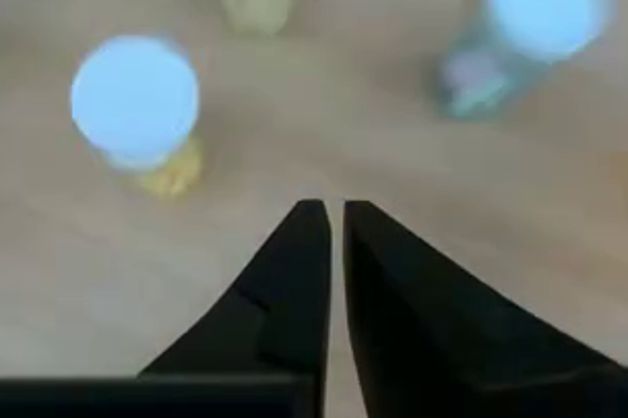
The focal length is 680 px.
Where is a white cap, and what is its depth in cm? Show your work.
Position in the image: (133, 85)
Opposite edges: (91, 53), (181, 144)
Size in pixels = √((181 − 91)² + (144 − 53)²) = 128 px
Physical size ≈ 2.8 cm
Distance from the camera = focal length × physical size / size in pixels = 680 × 2.8 / 128 = 14.9 cm
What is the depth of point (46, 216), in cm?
19.4
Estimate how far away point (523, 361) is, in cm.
6.0
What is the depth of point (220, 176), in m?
0.200
